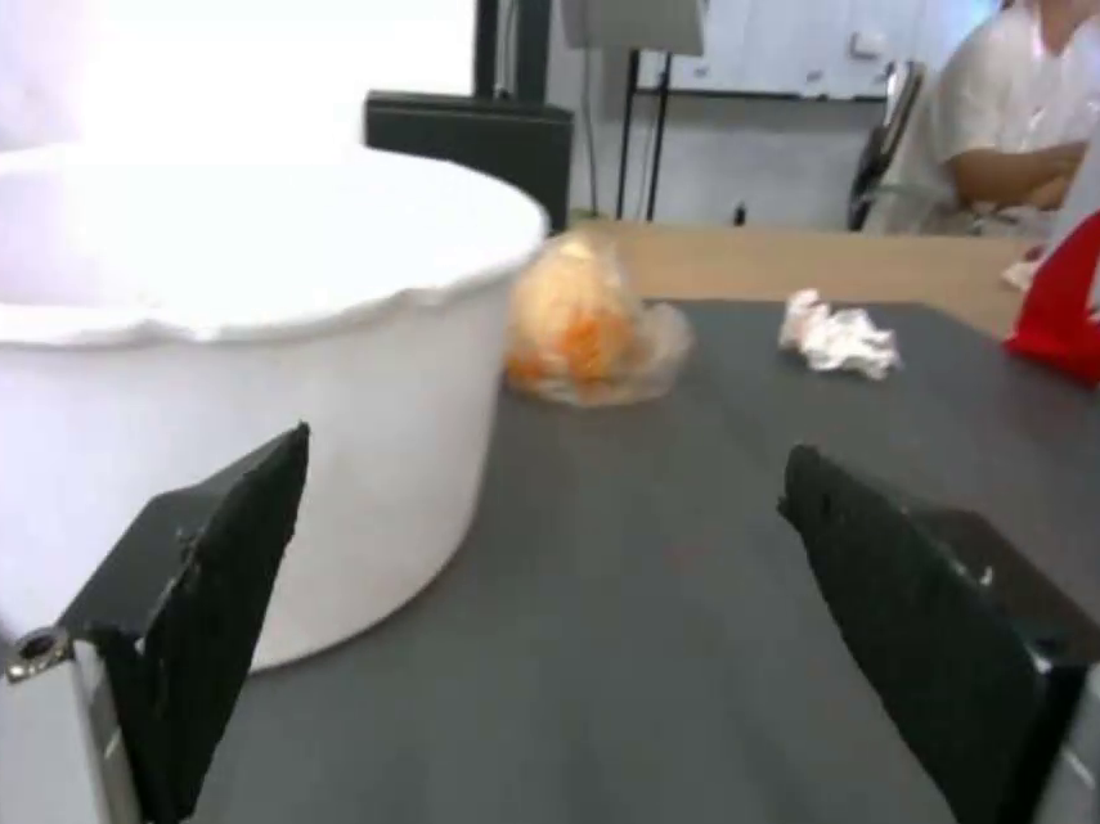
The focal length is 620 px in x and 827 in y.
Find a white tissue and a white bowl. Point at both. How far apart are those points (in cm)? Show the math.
White tissue: at (839, 338), depth ≈ 39.0 cm
White bowl: at (100, 329), depth ≈ 12.5 cm
Offset across the image ≈ 29.9 cm
Depth offset = 39.0 - 12.5 = 26.5 cm
Straight-line distance = sqrt(offset across the image^2 + depth offset^2) = sqrt(29.9^2 + 26.5^2) = 40.0 cm
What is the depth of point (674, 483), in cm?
28.9
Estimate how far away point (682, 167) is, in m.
2.846
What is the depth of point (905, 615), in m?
0.095
